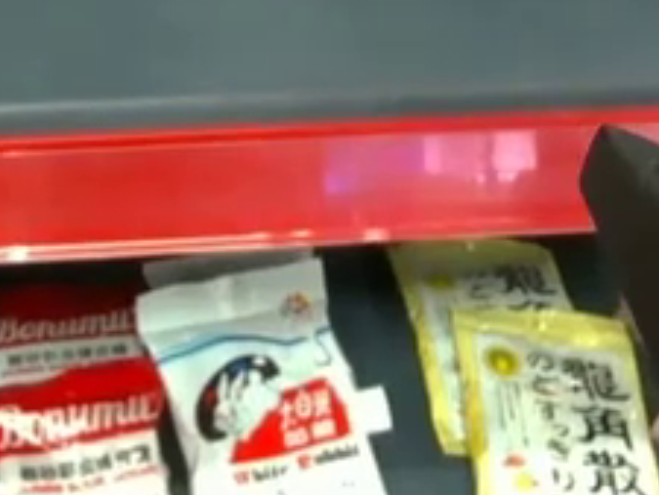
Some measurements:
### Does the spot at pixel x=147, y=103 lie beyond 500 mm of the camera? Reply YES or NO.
NO

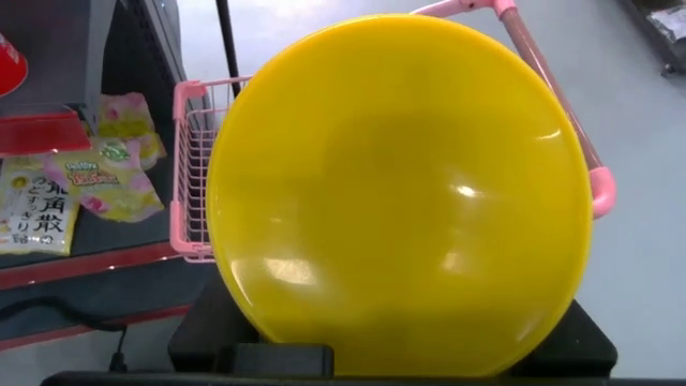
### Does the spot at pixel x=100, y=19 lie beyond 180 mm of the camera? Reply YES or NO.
YES

